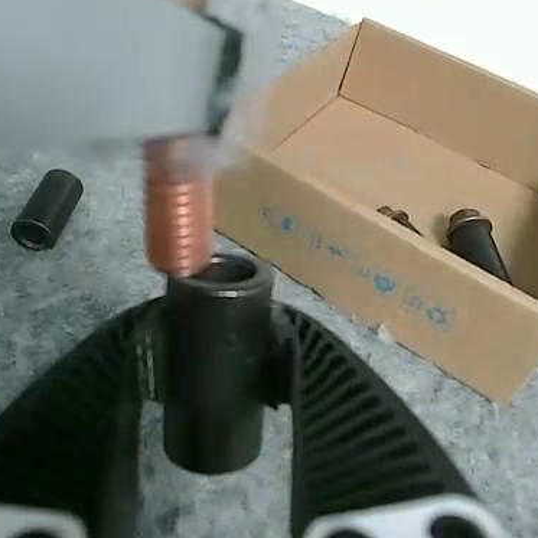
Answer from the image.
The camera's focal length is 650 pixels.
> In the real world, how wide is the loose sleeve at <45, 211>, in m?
0.017 m
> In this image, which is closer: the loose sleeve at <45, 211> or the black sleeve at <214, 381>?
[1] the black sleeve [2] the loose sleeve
1
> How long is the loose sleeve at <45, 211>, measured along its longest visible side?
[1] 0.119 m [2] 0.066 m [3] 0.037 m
3
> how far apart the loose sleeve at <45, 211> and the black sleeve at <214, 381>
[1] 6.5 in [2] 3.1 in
1
